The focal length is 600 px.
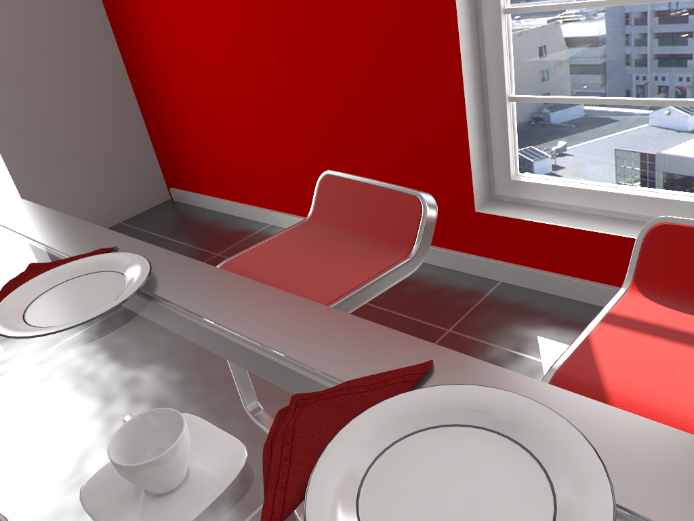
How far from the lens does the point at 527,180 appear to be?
2.36 m

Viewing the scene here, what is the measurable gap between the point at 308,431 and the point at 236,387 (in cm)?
11

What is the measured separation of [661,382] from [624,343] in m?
0.10

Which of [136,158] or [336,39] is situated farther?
[136,158]

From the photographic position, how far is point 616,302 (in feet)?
3.39

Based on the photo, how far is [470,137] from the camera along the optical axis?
7.61ft

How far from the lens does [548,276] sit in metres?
2.34

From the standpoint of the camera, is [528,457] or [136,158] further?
[136,158]

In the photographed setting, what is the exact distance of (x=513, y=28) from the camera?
212 centimetres

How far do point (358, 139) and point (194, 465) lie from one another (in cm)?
233

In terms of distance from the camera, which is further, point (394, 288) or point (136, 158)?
point (136, 158)

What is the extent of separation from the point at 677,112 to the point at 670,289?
1.13 metres

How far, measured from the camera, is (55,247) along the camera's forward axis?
1.03m

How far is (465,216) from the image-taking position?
8.23ft

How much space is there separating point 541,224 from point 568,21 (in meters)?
0.71

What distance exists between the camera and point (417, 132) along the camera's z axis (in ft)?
8.10

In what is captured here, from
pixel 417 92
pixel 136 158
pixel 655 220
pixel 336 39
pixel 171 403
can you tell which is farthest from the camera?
pixel 136 158

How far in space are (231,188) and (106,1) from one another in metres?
1.34

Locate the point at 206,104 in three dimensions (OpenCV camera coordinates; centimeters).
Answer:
(-80, -88, 340)

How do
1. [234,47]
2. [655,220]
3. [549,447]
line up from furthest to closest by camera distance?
[234,47], [655,220], [549,447]

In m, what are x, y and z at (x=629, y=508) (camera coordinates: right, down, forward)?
(0.19, 0.17, 0.41)

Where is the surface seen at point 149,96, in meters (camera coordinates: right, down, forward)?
(-1.24, -1.03, 3.78)

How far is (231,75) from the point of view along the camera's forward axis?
3121mm
